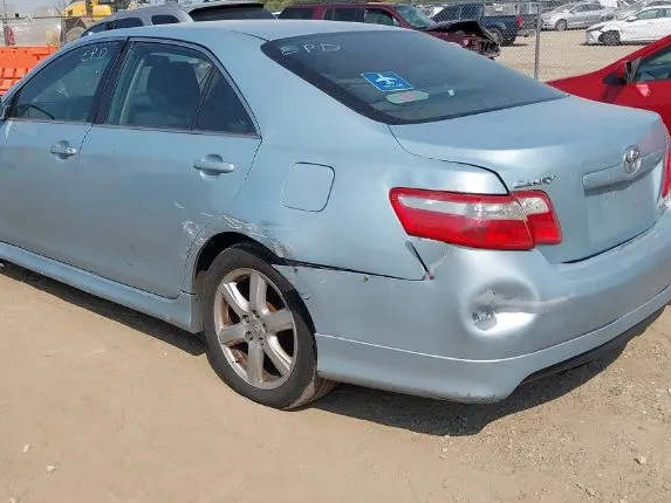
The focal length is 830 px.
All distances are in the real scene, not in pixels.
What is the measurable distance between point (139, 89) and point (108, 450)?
1.81 meters

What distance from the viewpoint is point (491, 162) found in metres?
2.89

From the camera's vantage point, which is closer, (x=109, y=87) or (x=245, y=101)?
(x=245, y=101)

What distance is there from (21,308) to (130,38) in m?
1.74

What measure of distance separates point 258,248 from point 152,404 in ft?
2.94

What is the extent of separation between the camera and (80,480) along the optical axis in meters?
3.10

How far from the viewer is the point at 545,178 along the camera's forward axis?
2.94 meters

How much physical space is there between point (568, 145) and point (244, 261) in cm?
134

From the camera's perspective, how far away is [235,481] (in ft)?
10.2

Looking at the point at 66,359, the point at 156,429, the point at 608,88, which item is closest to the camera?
the point at 156,429

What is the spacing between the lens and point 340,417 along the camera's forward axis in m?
3.54

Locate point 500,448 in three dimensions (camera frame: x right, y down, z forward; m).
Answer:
(0.64, 0.77, 3.30)

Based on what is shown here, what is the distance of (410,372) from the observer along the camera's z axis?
305cm

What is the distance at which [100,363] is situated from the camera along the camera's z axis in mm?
4051

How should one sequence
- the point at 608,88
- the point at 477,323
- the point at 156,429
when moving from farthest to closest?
the point at 608,88, the point at 156,429, the point at 477,323

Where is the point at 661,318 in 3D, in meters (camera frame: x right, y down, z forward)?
(1.70, 0.35, 4.48)

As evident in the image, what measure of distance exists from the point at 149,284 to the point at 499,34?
24.9 meters

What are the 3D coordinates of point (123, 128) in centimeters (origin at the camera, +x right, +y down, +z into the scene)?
(-106, -62, 408)

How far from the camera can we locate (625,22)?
26232mm

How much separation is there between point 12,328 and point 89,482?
172cm

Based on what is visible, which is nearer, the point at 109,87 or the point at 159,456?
the point at 159,456

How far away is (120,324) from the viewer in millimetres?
4511

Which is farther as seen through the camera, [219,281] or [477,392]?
[219,281]
